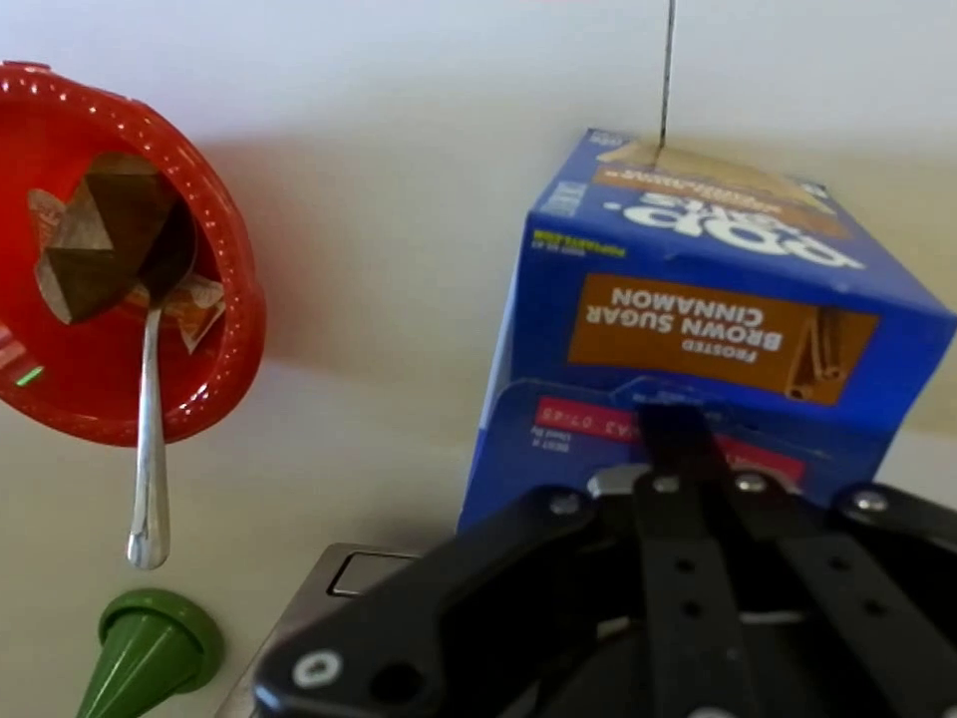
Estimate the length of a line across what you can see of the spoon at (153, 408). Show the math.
True size: about 14.6 cm
Endpoints: (139, 568), (172, 209)
Size in pixels = sqrt((172 - 139)^2 + (568 - 209)^2) = 361 px
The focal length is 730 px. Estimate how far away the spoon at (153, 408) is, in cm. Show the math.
Distance = focal length * true size / size in pixels = 730 * 14.6 / 361 = 29.5 cm
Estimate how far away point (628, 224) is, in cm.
15.2
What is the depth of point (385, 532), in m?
0.366
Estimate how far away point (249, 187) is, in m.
0.303
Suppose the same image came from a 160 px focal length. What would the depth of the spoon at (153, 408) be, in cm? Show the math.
Distance = focal length * true size / size in pixels = 160 * 14.6 / 361 = 6.5 cm
